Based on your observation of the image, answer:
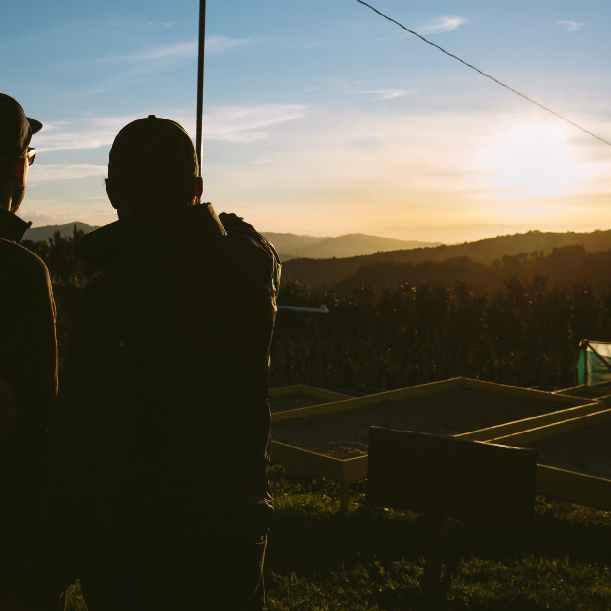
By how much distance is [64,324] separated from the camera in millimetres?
9917

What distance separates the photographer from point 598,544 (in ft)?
14.6

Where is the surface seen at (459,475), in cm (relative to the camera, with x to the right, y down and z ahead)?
(92, 102, 363)

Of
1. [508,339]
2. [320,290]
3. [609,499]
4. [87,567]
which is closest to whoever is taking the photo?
[87,567]

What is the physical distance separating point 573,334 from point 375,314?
6.54 metres

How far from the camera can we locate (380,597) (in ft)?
11.8

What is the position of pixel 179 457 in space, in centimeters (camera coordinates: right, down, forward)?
(-29, 35, 141)

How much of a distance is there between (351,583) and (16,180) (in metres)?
3.14

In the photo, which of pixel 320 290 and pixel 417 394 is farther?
pixel 320 290

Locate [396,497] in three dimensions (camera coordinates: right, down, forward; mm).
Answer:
(579, 1216, 3842)

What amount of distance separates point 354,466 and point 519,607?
181 centimetres

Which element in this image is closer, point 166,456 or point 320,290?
point 166,456

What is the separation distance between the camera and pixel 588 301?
70.7ft

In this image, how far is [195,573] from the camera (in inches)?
56.4

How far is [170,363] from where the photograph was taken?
1.38 meters

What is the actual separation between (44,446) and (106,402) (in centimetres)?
33

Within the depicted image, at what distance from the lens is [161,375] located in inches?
54.1

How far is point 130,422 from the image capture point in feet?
4.44

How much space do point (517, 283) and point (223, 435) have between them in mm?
26744

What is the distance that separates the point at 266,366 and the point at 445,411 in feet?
22.2

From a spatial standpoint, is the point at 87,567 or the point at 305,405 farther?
the point at 305,405

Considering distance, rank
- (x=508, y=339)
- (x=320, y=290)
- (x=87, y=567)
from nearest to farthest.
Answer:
(x=87, y=567), (x=508, y=339), (x=320, y=290)

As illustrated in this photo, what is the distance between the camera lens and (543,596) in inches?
142
